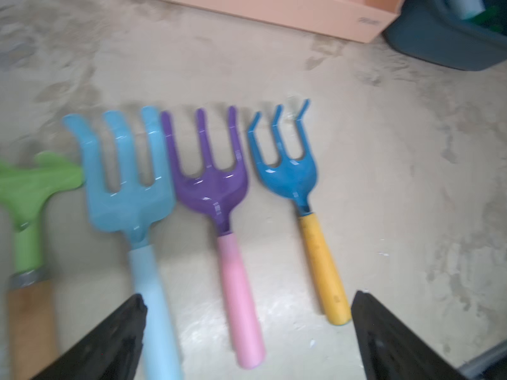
| the wooden handle located at (x=33, y=341) above/below tool axis (wrist cam) (mm) | down: 57 |
